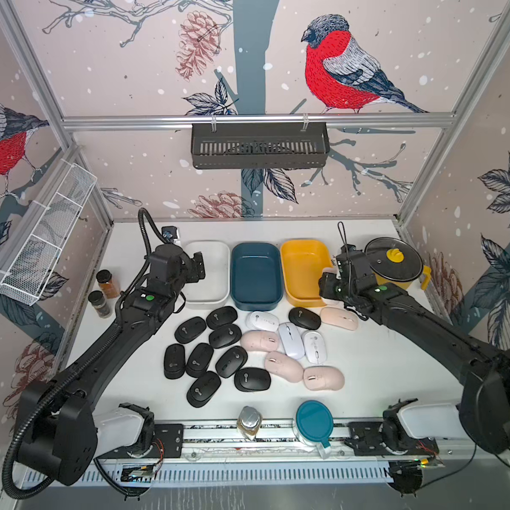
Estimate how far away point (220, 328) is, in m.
0.915
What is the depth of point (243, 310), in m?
0.962
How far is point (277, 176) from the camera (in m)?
1.144
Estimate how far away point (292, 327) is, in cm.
92.6
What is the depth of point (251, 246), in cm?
106.5
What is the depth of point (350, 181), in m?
1.158
